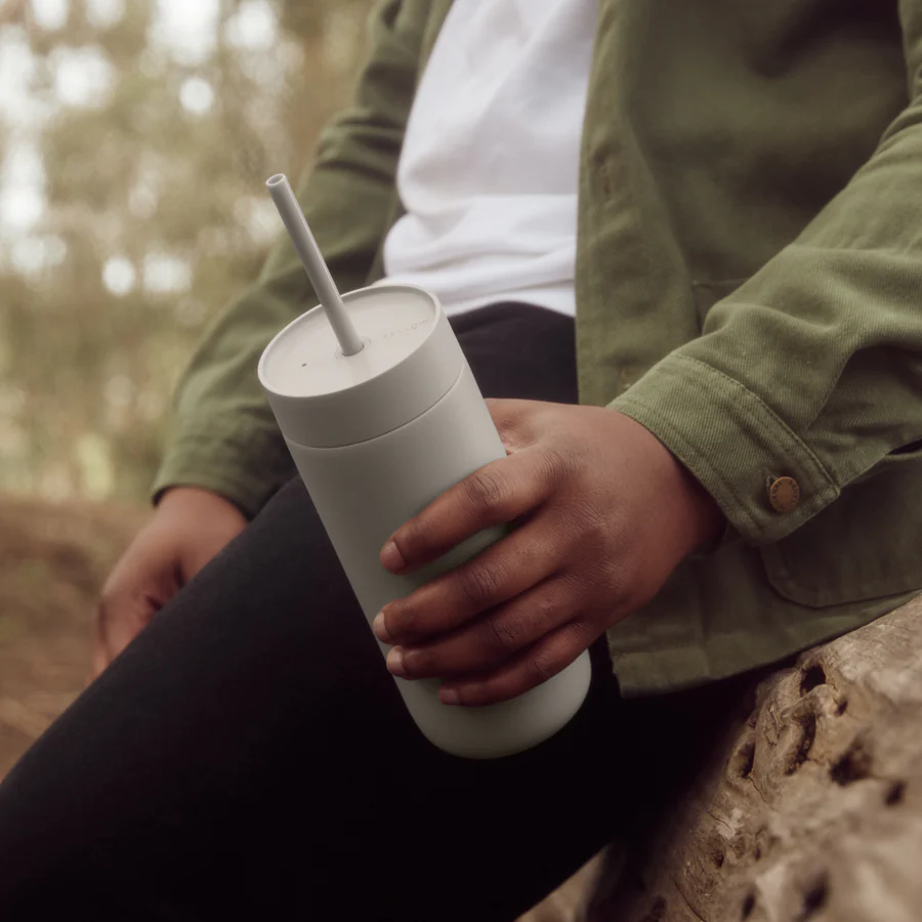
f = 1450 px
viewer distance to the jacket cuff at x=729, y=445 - 63 cm
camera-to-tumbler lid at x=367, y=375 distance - 55 cm
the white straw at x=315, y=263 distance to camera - 57 cm
